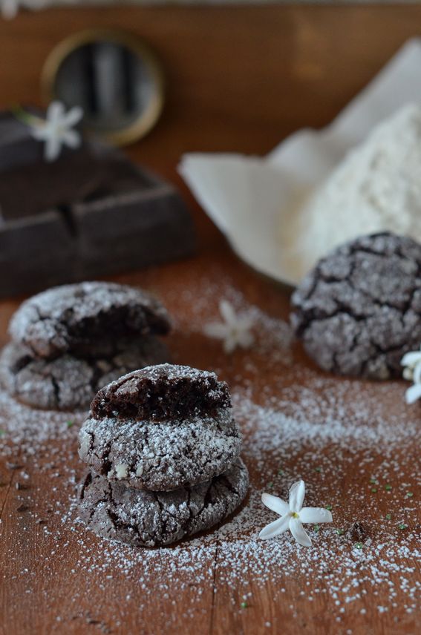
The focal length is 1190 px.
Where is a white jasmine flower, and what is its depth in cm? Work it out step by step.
Pixel: (292, 515)
Opposite edges: (262, 529), (331, 514)
Size in pixels = sqrt((331 - 262)**2 + (529 - 514)**2) = 71 px
Real size ~ 2.2 cm
Distance from the camera = focal length * real size / size in pixels = 1190 * 2.2 / 71 = 36.9 cm
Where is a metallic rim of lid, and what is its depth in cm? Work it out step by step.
Pixel: (133, 47)
Opposite edges: (59, 42), (160, 115)
Size in pixels = sqrt((160 - 59)**2 + (115 - 42)**2) = 125 px
Real size ~ 6.7 cm
Distance from the camera = focal length * real size / size in pixels = 1190 * 6.7 / 125 = 63.8 cm
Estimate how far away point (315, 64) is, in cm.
65.4
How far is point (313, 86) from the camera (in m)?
0.660
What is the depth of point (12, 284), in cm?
53.7
